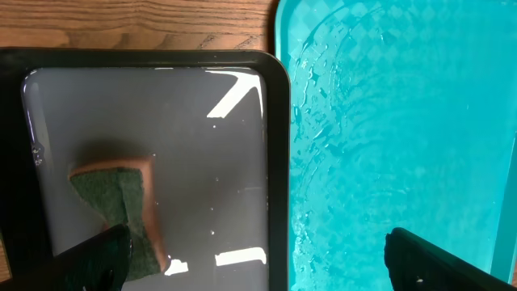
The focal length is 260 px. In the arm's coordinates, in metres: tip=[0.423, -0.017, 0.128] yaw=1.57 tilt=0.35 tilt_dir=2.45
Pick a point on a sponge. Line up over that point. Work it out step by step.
Sponge: at (121, 205)
Where the gripper would land: (223, 158)
Error right in the image ≈ -0.074 m
Error up in the image ≈ -0.025 m
Image right, in the arm's axes = (cos(yaw), sin(yaw)) = (cos(1.57), sin(1.57)) = (0.001, 1.000)
Image up, in the arm's axes = (-sin(yaw), cos(yaw)) = (-1.000, 0.001)
Move = error right × image right + error up × image up = -0.074 × (0.001, 1.000) + (-0.025) × (-1.000, 0.001) = (0.025, -0.074) m
Goal = tip + move = (0.423, -0.017) + (0.025, -0.074) = (0.448, -0.091) m
Distance to move = √(0.025² + (-0.074)²) = 0.078 m
Lined up already (within 0.02 m)? 0.078 ≥ 0.02, so no
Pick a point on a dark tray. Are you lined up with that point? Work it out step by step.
Dark tray: at (202, 145)
Where the gripper would land: (223, 158)
Error right in the image ≈ -0.017 m
Error up in the image ≈ 0.011 m
Image right, in the arm's axes = (cos(yaw), sin(yaw)) = (cos(1.57), sin(1.57)) = (0.001, 1.000)
Image up, in the arm's axes = (-sin(yaw), cos(yaw)) = (-1.000, 0.001)
Move = error right × image right + error up × image up = -0.017 × (0.001, 1.000) + 0.011 × (-1.000, 0.001) = (-0.011, -0.017) m
Goal = tip + move = (0.423, -0.017) + (-0.011, -0.017) = (0.412, -0.034) m
Distance to move = √((-0.011)² + (-0.017)²) = 0.02025 m
Lined up (within 0.02 m)? 0.02025 ≥ 0.02, so no
